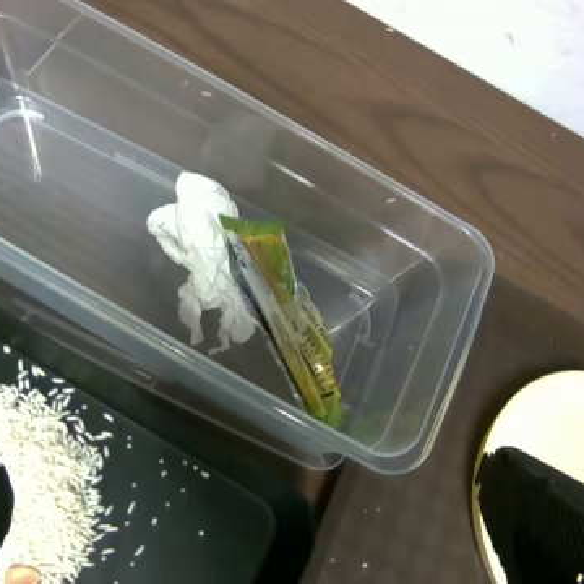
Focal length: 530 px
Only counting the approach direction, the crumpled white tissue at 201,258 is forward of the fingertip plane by 21.2 cm.
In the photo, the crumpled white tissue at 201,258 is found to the left of the gripper.
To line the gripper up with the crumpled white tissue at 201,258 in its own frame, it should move 2.2 cm to the left and 4.4 cm down.
